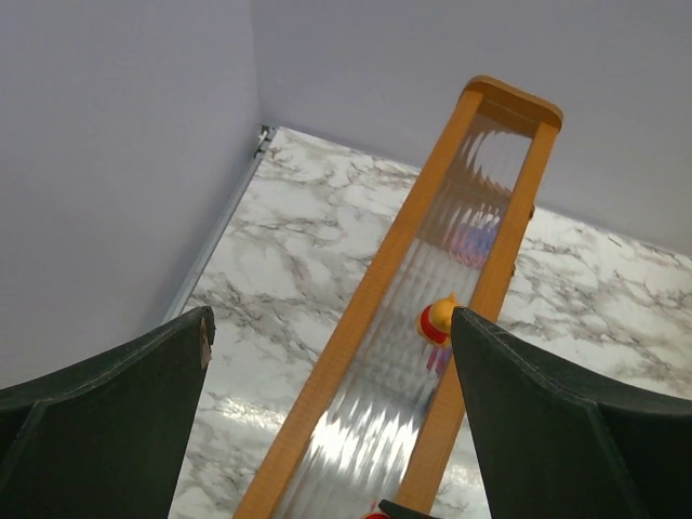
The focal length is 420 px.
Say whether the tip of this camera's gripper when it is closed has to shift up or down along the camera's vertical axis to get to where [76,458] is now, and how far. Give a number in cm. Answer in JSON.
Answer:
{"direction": "down", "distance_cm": 1.7}

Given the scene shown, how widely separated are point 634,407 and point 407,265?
28.5 cm

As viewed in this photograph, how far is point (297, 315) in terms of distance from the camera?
0.619 m

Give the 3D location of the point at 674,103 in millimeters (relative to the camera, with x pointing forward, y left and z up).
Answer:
(546, -424, 210)

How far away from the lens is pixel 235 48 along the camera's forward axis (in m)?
0.597

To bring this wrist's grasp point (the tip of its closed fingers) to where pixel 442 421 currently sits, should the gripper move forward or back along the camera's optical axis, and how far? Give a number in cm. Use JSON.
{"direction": "forward", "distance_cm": 14.3}

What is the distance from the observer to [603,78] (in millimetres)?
546

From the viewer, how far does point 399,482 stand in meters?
0.275

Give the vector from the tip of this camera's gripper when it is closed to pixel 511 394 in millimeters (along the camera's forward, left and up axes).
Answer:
(-54, -43, -10)

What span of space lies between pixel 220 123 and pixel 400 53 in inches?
11.13

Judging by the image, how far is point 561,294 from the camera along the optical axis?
691 millimetres

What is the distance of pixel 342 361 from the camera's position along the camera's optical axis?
302 millimetres

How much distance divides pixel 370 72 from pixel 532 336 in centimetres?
47.4

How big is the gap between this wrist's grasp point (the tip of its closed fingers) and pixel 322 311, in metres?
0.481

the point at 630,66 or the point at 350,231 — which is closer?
the point at 630,66

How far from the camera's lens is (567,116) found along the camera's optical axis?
0.608 meters

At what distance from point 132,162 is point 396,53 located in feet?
1.272

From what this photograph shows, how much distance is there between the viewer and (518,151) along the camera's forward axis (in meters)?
0.424

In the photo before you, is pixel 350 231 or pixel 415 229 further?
pixel 350 231

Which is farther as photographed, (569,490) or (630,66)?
(630,66)

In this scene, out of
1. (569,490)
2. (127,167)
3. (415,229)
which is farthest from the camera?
(127,167)

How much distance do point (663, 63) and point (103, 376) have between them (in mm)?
662

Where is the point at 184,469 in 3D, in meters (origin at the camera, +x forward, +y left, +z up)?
(0.512, 0.201, -0.250)

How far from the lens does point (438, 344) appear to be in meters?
0.313

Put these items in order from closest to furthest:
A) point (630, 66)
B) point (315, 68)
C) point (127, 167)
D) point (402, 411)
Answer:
point (402, 411)
point (127, 167)
point (630, 66)
point (315, 68)

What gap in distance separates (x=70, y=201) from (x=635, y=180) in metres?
0.765

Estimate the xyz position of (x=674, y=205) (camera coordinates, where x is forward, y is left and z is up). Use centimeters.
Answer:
(68.1, -52.9, 9.6)
